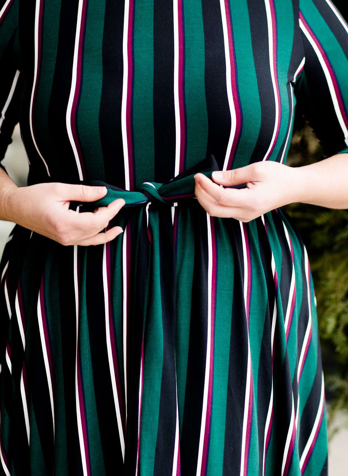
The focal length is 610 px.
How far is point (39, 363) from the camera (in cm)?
86.0
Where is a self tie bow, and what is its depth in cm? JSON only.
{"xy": [157, 190], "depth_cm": 83.1}
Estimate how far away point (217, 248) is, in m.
0.84
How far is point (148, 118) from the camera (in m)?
0.83
